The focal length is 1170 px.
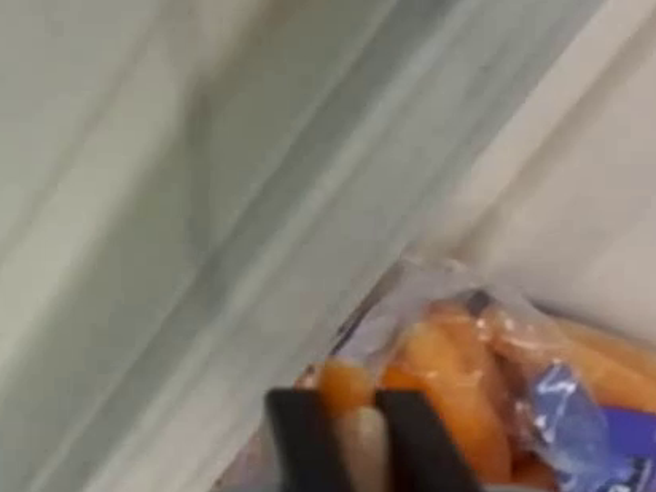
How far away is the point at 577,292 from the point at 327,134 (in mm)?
84

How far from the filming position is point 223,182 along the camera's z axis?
0.216 metres

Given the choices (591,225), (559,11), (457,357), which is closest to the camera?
(559,11)

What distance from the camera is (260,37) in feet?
0.686

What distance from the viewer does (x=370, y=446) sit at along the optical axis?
0.535 feet

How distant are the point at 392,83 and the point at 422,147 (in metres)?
0.012

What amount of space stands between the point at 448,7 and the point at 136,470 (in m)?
0.091

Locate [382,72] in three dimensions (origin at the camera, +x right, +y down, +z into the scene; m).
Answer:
(0.007, -0.025, 0.181)

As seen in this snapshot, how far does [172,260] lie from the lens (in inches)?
8.41

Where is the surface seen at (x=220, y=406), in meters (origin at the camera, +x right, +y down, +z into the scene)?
(-0.018, 0.027, 0.197)

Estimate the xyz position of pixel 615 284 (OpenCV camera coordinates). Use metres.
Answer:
(0.056, 0.008, 0.247)

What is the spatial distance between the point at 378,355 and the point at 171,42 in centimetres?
6.8

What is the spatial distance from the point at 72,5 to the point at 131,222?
0.041m

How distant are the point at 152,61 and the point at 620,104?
0.287 feet

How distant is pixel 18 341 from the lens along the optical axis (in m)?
0.221

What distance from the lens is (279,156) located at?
0.188 metres

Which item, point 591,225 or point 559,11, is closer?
point 559,11

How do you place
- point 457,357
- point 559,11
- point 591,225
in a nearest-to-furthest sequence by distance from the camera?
1. point 559,11
2. point 457,357
3. point 591,225

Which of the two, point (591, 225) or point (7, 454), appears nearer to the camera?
point (7, 454)

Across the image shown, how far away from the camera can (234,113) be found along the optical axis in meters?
0.213

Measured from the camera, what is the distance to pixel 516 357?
0.720 feet

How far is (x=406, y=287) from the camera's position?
217mm
